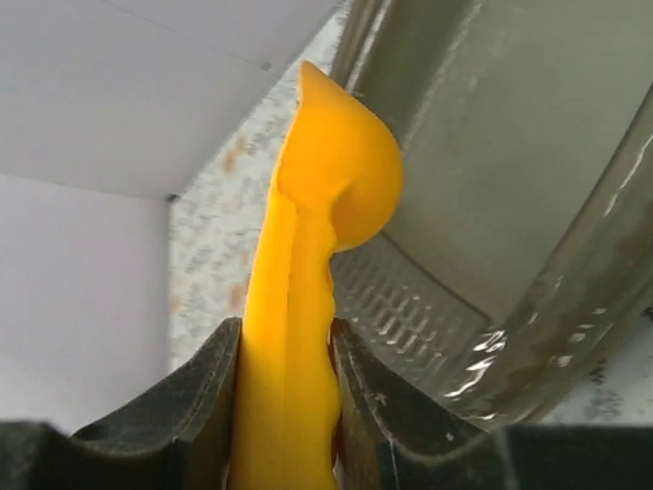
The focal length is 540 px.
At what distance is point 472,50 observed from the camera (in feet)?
1.325

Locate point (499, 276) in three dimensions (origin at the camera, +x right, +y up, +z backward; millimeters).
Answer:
(111, -21, -356)

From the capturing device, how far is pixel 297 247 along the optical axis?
156 mm

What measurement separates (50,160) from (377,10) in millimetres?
668

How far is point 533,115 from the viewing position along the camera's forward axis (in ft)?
1.149

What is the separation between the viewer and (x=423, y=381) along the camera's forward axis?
11.62 inches

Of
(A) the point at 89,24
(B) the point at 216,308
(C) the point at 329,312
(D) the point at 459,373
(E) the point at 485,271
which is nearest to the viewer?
(C) the point at 329,312

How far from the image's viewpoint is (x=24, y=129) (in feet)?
2.489

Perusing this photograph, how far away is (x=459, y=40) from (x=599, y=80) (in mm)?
126

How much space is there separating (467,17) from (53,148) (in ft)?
2.160

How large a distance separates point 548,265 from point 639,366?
0.098 m

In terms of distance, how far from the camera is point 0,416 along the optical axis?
0.725 metres

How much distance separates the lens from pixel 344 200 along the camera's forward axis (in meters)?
0.188

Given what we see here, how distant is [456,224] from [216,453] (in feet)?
1.077

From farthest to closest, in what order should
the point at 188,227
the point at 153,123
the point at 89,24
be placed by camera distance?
the point at 188,227 > the point at 153,123 > the point at 89,24

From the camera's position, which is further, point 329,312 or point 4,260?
point 4,260

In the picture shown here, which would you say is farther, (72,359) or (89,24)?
(72,359)

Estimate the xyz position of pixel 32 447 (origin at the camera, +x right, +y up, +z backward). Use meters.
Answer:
(-0.019, -0.013, -0.033)

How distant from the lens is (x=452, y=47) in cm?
41.6

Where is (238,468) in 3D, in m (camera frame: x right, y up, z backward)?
(-0.017, -0.043, -0.103)

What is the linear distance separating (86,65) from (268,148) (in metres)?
0.250

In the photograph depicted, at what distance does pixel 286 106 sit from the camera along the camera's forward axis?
0.648 meters

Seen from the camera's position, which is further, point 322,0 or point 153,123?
point 153,123
